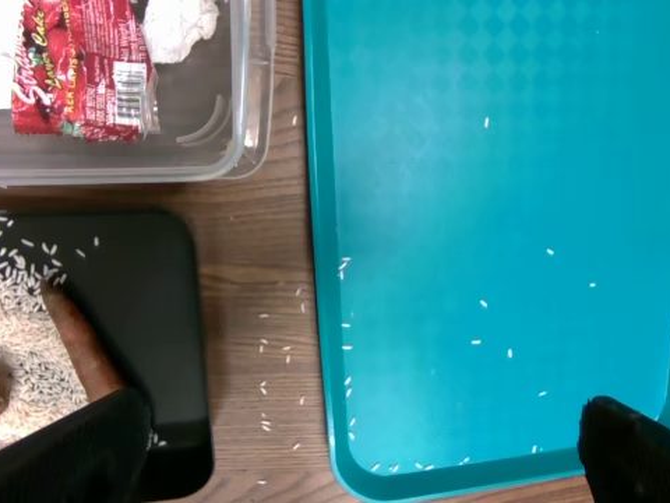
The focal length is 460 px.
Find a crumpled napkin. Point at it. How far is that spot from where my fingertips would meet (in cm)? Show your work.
Where the fingertips would meet: pixel (361, 413), depth ≈ 9.5 cm
Crumpled napkin: pixel (183, 25), depth ≈ 25.1 cm
Ahead = object depth - fingertip depth = 25.1 - 9.5 = 15.6 cm
Right of the fingertips ≈ -10.1 cm
Down from the fingertips ≈ -16.0 cm
Straight-line distance = √(ahead² + right² + down²) = √(15.6² + (-10.1)² + (-16.0)²) = 24.5 cm
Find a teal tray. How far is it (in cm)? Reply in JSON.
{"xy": [518, 210], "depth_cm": 32.6}
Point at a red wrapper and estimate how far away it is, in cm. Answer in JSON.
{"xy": [71, 70], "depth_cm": 23.6}
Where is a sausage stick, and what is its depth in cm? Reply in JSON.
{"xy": [83, 348], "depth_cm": 28.1}
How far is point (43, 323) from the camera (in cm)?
28.8
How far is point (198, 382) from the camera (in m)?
0.315
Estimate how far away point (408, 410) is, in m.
0.344
